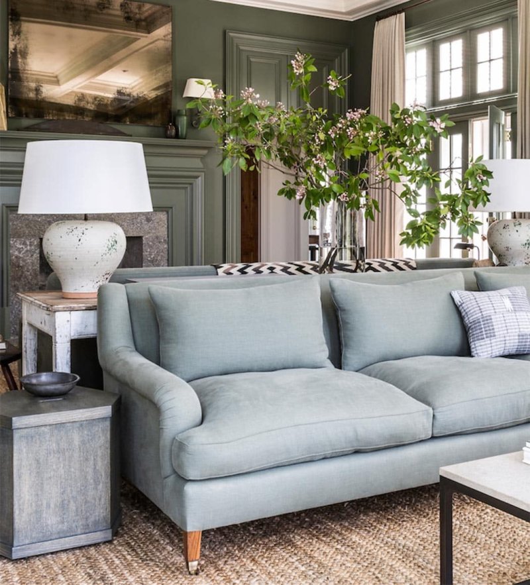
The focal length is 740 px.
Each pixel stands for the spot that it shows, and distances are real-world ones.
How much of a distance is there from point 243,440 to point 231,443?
39mm

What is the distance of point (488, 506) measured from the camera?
8.71 ft

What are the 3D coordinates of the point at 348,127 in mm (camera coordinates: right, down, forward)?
(348, -686, 3088)

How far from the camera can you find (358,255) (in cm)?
341

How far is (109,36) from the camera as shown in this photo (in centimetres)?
670

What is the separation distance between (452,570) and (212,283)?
139 centimetres

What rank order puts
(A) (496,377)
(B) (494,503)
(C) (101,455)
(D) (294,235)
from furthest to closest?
(D) (294,235) > (A) (496,377) > (C) (101,455) > (B) (494,503)

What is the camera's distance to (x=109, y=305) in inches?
107

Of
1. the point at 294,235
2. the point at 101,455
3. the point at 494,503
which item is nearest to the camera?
the point at 494,503

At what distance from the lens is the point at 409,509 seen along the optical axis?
2.61 m

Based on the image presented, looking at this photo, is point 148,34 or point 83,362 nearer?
point 83,362

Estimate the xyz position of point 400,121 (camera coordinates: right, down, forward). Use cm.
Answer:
(56, -71, 309)

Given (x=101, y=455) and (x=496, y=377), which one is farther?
(x=496, y=377)

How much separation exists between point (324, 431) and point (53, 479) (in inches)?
32.5

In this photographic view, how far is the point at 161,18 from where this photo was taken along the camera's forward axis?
6895 mm

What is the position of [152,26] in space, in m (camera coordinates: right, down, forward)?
(-1.04, -2.46, 6.85)

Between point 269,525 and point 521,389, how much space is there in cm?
104

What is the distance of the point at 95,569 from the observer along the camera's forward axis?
2.14 metres

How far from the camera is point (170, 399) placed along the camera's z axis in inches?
85.9

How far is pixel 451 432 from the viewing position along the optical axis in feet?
8.43

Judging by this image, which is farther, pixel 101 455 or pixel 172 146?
pixel 172 146

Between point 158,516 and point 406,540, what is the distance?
84 centimetres

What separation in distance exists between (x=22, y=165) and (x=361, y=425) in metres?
4.65
